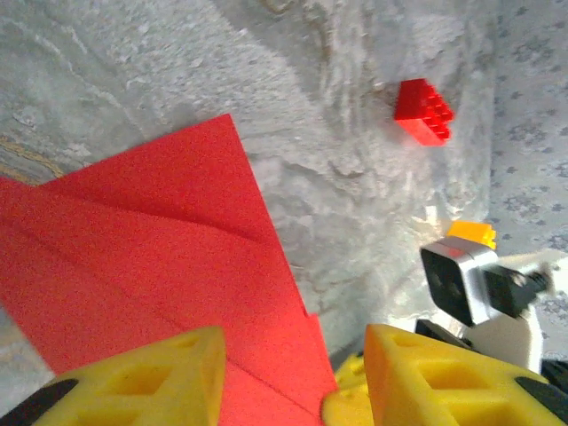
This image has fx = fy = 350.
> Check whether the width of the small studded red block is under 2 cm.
no
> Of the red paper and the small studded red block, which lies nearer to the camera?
the red paper
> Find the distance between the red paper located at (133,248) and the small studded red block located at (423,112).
roughly 22.0 cm
